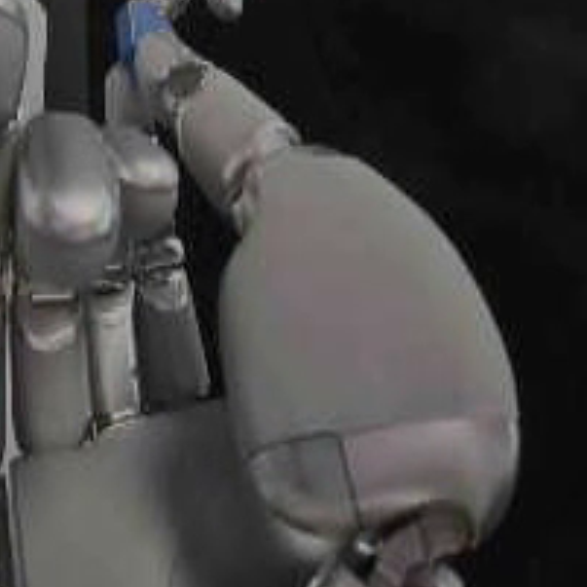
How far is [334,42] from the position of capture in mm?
706

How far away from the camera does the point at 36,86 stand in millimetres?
231

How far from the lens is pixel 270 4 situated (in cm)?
72.4

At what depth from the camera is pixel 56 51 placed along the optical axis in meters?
0.275

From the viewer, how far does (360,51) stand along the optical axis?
27.67 inches
